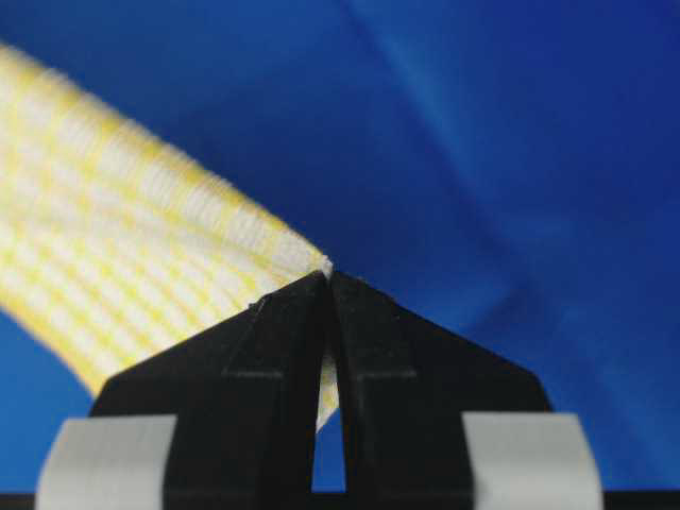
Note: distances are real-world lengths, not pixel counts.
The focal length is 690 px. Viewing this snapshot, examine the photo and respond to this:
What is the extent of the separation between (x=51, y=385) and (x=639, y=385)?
0.742 ft

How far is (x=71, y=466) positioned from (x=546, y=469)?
4.8 centimetres

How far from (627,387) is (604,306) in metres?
0.031

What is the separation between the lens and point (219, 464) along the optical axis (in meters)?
0.069

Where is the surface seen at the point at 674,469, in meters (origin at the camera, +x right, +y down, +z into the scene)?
(0.122, 0.074, 0.249)

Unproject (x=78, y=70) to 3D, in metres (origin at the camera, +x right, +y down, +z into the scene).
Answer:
(-0.116, -0.088, 0.312)

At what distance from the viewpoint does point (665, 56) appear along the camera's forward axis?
29.1 centimetres

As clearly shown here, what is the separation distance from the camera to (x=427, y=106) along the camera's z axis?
0.294 metres

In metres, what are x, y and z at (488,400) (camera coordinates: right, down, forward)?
(0.018, 0.016, 0.081)

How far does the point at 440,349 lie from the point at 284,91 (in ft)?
0.735

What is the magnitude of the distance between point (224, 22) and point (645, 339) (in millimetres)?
222

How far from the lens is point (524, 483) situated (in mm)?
69

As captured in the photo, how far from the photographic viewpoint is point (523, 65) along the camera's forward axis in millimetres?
295

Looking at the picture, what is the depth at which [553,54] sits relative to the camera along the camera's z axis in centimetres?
29.5

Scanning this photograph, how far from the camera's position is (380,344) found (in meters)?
0.100

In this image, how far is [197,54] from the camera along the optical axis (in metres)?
0.309

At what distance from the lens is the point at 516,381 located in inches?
3.34

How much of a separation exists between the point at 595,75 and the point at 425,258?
0.107m
